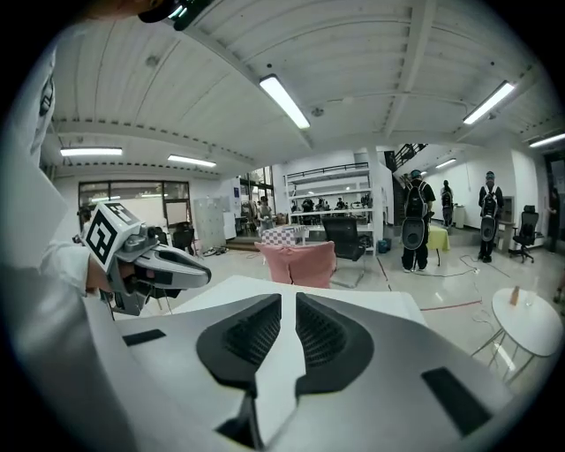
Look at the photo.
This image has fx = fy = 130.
The range from the camera to the spot at (185, 195) is 4.3 m.
The range from the camera to the spot at (398, 245) is 2.9 m.
The range from the camera to the spot at (374, 144) is 2.7 m.
The range from the camera to the spot at (294, 139) is 3.1 m.
